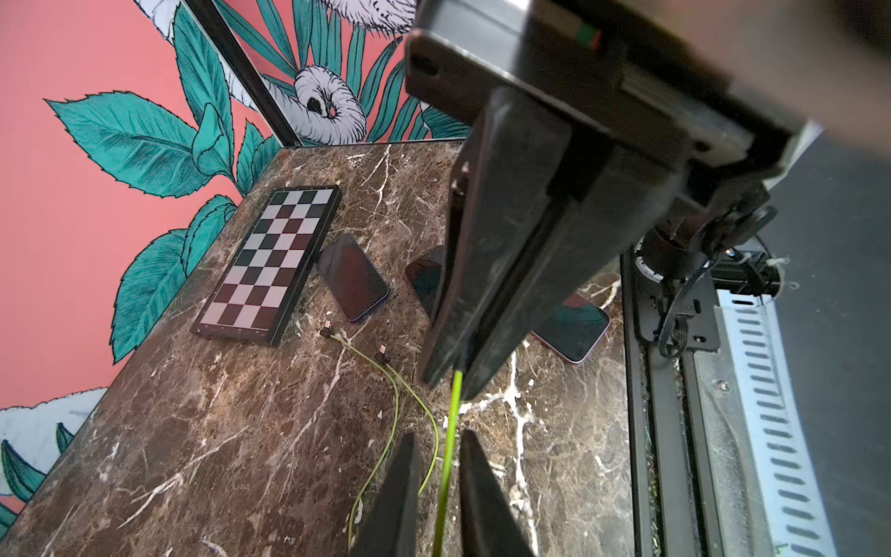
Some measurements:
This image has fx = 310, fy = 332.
the dark phone at (357, 285) lateral side relative to the gripper	left
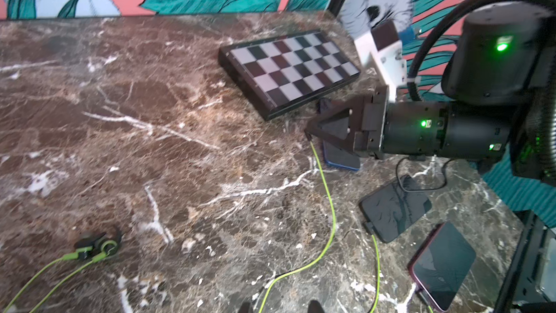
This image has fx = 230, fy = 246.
the black-and-white checkerboard plate at (286, 70) lateral side relative to the gripper	right
